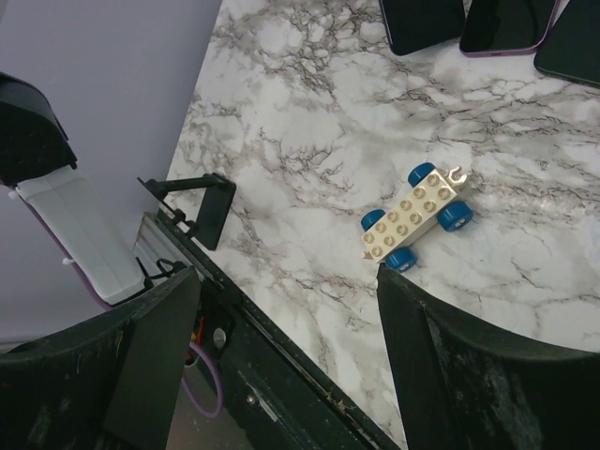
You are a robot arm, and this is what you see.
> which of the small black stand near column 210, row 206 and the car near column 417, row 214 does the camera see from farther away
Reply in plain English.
Looks like the small black stand.
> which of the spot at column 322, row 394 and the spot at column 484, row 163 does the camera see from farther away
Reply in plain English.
Looks like the spot at column 322, row 394.
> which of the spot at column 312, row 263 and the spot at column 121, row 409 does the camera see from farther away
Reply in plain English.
Looks like the spot at column 312, row 263.
